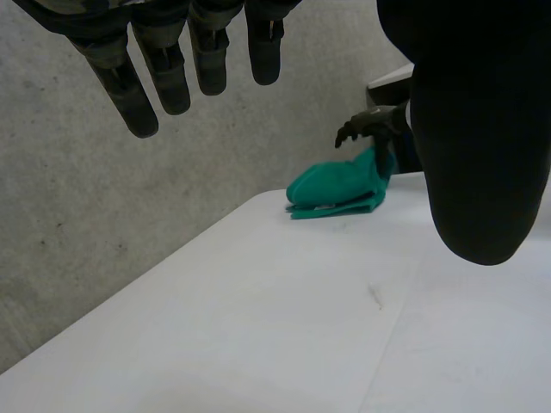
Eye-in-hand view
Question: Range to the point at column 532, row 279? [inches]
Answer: Depth: 13.4 inches.

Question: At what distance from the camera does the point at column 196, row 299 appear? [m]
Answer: That's 0.525 metres.

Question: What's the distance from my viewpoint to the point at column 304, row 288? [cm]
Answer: Its depth is about 45.8 centimetres.

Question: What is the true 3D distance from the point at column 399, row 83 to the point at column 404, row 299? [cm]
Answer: Around 164.9 centimetres, point to point.

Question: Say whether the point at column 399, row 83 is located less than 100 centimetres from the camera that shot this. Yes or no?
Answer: no

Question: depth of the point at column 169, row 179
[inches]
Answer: That's 30.5 inches.

